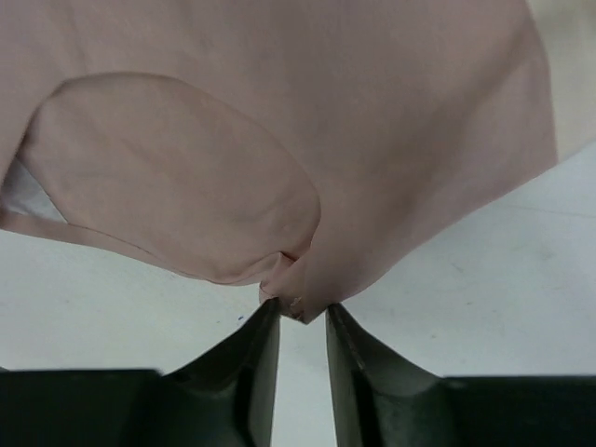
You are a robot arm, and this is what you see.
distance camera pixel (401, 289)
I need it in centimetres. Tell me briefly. The camera is 17.8 cm from pixel (401, 289).
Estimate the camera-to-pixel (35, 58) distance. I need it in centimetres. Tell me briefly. That's 12.8 cm.
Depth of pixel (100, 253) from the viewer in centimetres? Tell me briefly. 17.9 cm, roughly.
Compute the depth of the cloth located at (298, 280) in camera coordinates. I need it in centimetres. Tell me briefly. Roughly 16.2 cm from the viewpoint.
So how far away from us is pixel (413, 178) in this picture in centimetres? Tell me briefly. 13.9 cm or so.
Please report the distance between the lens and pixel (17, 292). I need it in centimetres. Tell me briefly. It's 20.1 cm away.
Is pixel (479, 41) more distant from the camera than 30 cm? nope
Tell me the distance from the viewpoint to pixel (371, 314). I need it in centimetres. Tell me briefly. About 18.9 cm from the camera.
